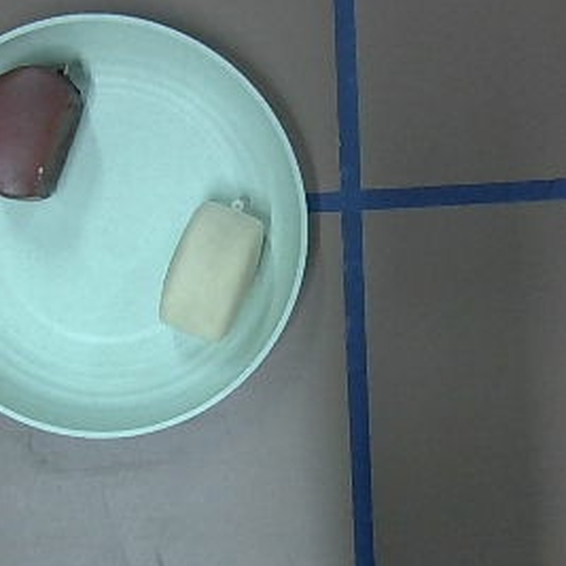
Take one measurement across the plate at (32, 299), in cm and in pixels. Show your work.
True size ≈ 20.1 cm
Edge pixels: (97, 15), (97, 437)
Size in pixels = 437 - 15 = 422 px
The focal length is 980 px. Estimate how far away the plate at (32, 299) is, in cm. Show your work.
Depth = focal length · true size / size in pixels = 980 · 20.1 / 422 = 46.7 cm
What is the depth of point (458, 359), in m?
0.493
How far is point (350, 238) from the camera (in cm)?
48.7
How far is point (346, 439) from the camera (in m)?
0.500
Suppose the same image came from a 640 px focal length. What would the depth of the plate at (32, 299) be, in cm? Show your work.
Depth = focal length · true size / size in pixels = 640 · 20.1 / 422 = 30.5 cm
